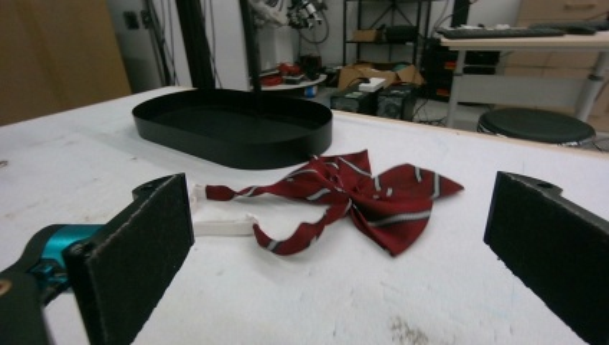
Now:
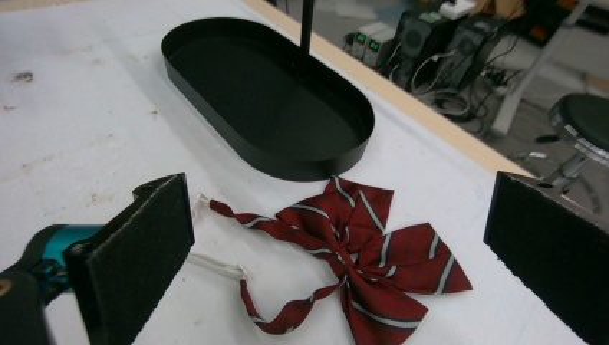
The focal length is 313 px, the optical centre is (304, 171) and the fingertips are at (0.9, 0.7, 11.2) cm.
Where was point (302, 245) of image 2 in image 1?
[301, 197]
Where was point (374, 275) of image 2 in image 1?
[375, 194]
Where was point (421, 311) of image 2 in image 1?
[429, 203]
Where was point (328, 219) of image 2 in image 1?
[318, 173]
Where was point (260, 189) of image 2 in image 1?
[250, 178]
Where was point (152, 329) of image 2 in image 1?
[174, 290]
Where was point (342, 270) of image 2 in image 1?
[345, 197]
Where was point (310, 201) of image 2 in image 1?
[299, 169]
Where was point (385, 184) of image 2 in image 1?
[359, 150]
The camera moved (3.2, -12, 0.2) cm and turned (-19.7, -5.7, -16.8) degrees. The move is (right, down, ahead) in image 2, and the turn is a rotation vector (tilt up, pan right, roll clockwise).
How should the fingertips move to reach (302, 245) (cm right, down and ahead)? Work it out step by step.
In image 1: (301, 197)
Lens distortion: small
With the camera's turn undone = (301, 197) rotated by (19.7, 5.7, 16.8) degrees = (341, 91)
Disparity in y = 91 - 245 = -154 px
Pixels from centre = 91 - 171 = -80 px
Depth = (focal length * move down - pixels from centre * move ahead) / disparity = (313 * (-12) - (-80) * 0.2) / (-154) = (-3756 - (-16)) / (-154) = -3740 / (-154) = 24.3 cm
Right of the camera = (x - centre x) * depth / focal length = (302 - 304) * 24.3 / 313 = -0.2 cm
Down from the camera = (y - centre y) * depth / focal length = (245 - 171) * 24.3 / 313 = 5.7 cm
From the fingertips = (right, down, depth) - fingertips = (-0.2, 5.7, 24.3) - (0.9, 0.7, 11.2) = (-1.1, 5.0, 13.1) cm
Between the fingers? no
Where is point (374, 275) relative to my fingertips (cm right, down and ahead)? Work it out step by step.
In image 1: (375, 194)
Lens distortion: small
With the camera's turn undone = (375, 194) rotated by (19.7, 5.7, 16.8) degrees = (416, 111)
Disparity in y = 111 - 275 = -164 px
Pixels from centre = 111 - 171 = -60 px
Depth = (focal length * move down - pixels from centre * move ahead) / disparity = (313 * (-12) - (-60) * 0.2) / (-164) = (-3756 - (-12)) / (-164) = -3744 / (-164) = 22.8 cm
Right of the camera = (x - centre x) * depth / focal length = (374 - 304) * 22.8 / 313 = 5.1 cm
Down from the camera = (y - centre y) * depth / focal length = (275 - 171) * 22.8 / 313 = 7.6 cm
From the fingertips = (right, down, depth) - fingertips = (5.1, 7.6, 22.8) - (0.9, 0.7, 11.2) = (4.2, 6.9, 11.6) cm
Between the fingers? no
